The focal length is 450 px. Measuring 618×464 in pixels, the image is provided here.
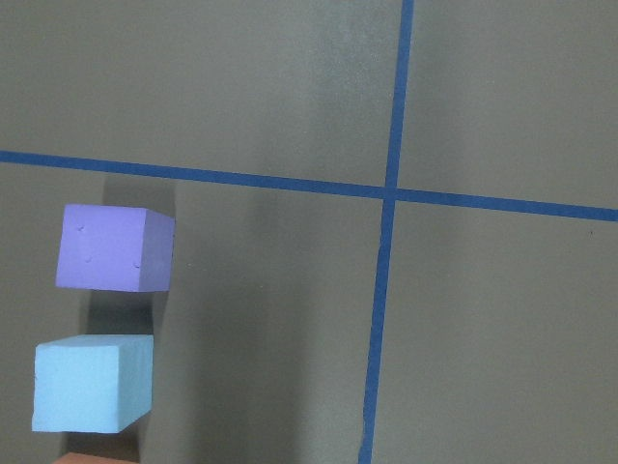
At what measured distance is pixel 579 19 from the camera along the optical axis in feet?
1.253

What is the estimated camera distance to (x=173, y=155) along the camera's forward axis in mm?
385

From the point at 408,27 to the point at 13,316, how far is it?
421 mm

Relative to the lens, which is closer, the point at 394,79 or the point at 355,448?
the point at 355,448

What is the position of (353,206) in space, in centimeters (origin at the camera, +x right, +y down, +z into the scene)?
(3.7, -2.0, 37.4)

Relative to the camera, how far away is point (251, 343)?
36.6 centimetres

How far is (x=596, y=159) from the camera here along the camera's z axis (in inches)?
14.51

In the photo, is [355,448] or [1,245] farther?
[1,245]

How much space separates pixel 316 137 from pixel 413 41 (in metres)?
0.120

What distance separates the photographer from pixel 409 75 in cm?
38.4

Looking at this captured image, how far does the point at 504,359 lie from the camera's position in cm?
35.5

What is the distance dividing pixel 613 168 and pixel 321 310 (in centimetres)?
26.9

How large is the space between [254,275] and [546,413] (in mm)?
256

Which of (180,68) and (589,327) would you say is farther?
(180,68)

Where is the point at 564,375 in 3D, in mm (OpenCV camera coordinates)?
(202, 115, 352)

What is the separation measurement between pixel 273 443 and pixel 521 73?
0.370 meters

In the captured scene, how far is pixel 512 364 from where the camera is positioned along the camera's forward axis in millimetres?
355

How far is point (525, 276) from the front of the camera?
36.1 centimetres

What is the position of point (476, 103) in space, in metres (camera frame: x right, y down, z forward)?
(0.142, -0.107, 0.378)

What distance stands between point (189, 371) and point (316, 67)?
10.99 inches

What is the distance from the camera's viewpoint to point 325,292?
36.7cm
